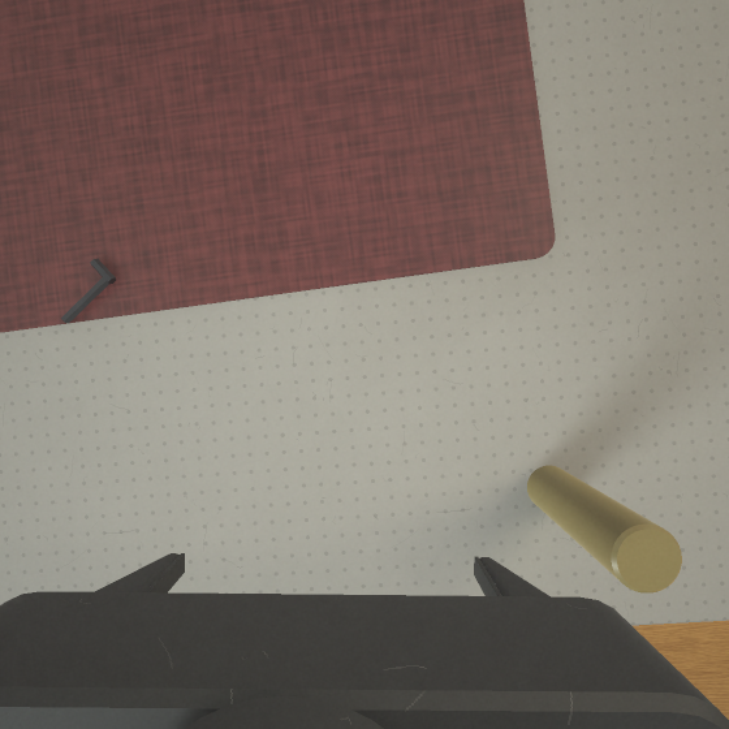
Query: Quick one: depth of the hex key at (93, 292), in inches? Digits only.
Result: 9.0
Query: How far back from the lens is the cylinder at (608, 530), in inches? Digits only.
Result: 5.8
Query: How much distance separates the camera from pixel (643, 484), in inches? Digits only.
Result: 8.8
